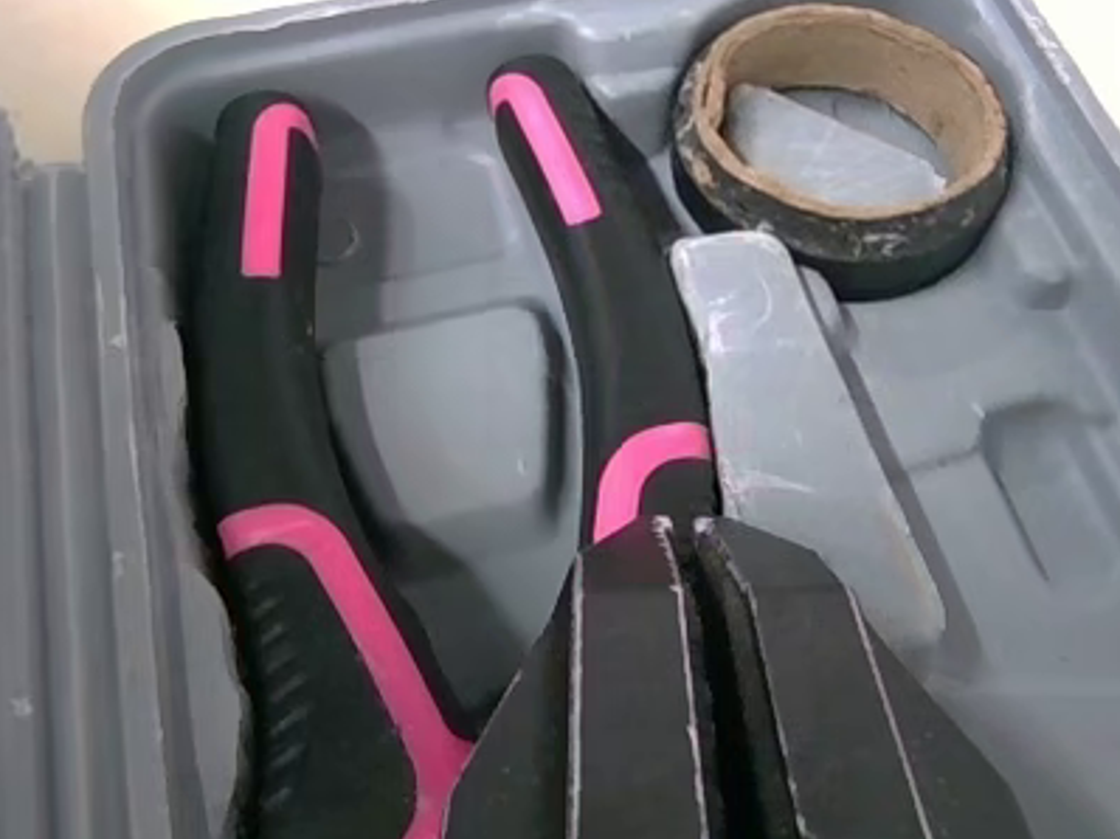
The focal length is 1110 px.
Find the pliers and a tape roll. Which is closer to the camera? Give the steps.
Pliers: at (361, 733), depth ~ 10.1 cm
Tape roll: at (873, 251), depth ~ 12.6 cm
Comparison: 10.1 < 12.6
Closer to the camera: pliers
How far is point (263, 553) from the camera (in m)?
0.11
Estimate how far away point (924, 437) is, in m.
0.12
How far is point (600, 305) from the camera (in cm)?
12.3
